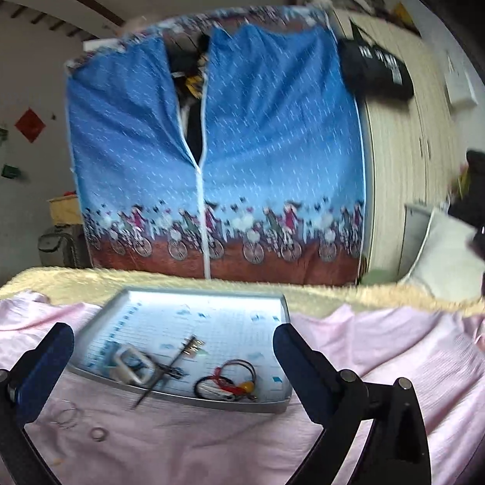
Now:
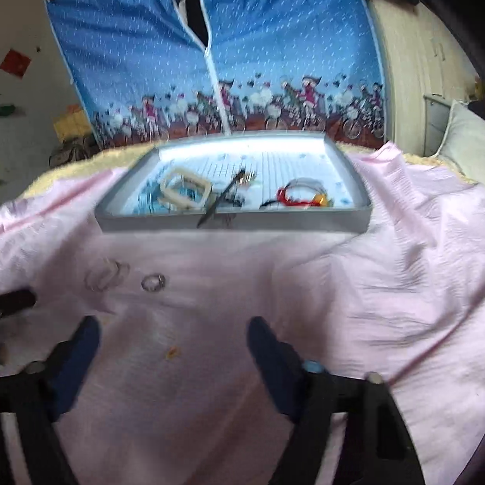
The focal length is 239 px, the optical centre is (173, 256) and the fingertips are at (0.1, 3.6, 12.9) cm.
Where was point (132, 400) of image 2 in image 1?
out of view
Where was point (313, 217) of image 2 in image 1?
[233, 405]
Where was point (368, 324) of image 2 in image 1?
out of view
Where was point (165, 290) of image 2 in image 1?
[105, 442]
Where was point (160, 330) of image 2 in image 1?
[96, 473]
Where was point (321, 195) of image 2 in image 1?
[248, 382]
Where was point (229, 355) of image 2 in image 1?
out of view
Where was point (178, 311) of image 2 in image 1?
[110, 462]
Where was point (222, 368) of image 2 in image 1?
out of view
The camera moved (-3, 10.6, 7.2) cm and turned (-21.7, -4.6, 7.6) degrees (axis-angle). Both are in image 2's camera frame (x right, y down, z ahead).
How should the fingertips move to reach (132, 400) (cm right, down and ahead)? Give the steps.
Same point in image 1: out of view, so can't triangulate
Estimated depth ≈ 11.5 cm
Right of the camera ≈ -2.3 cm
Down from the camera ≈ 8.1 cm
Offset = (right, down, depth) − fingertips = (-2.3, 8.1, 11.5) − (0.1, 3.6, 12.9) = (-2.4, 4.5, -1.4) cm
Is that point where the fingertips would close? no
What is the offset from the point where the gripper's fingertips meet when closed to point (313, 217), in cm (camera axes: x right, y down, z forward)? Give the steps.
Same point in image 1: (233, 405)
Lens distortion: too large to triangulate
Estimated depth ≈ 20.6 cm
Right of the camera ≈ 13.9 cm
Down from the camera ≈ -4.0 cm
Offset = (right, down, depth) − fingertips = (13.9, -4.0, 20.6) − (0.1, 3.6, 12.9) = (13.8, -7.6, 7.7) cm
Is that point where the fingertips would close? no
